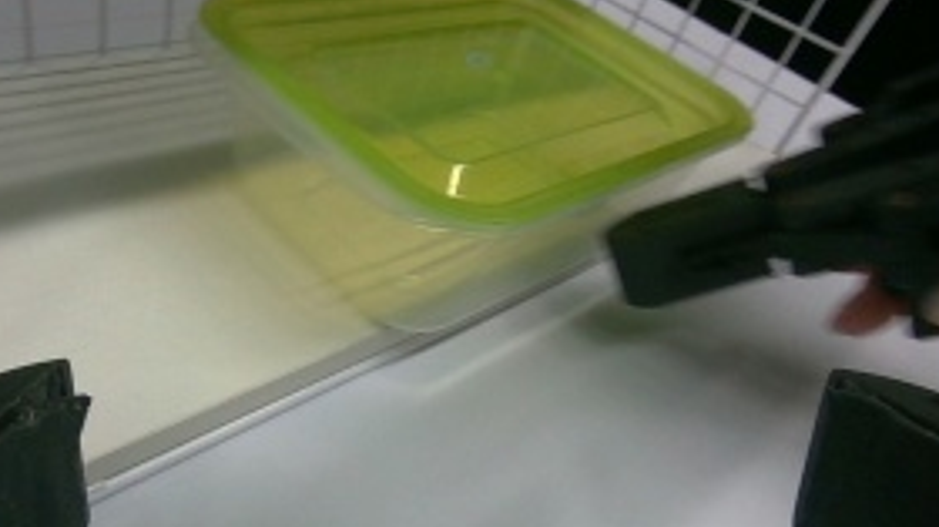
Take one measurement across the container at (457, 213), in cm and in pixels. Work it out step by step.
Actual size ≈ 15.3 cm
Edges: (240, 165), (742, 135)
Size in pixels = √((742 - 240)² + (165 - 135)²) = 503 px
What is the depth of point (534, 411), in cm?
21.1
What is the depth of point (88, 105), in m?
0.236
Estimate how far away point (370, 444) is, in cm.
18.8
